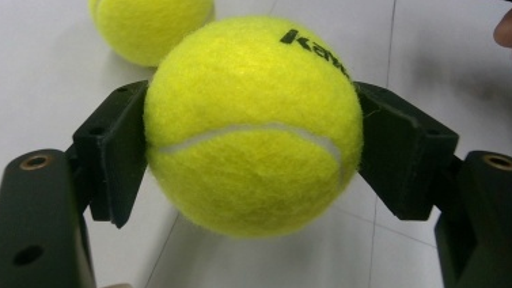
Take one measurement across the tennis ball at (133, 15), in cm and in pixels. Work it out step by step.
Real size ≈ 5.7 cm
Edge pixels: (93, 15), (209, 15)
Size in pixels = 209 − 93 = 116 px
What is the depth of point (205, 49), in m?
0.065
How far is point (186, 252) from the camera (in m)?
0.131
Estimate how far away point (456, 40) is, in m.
0.233
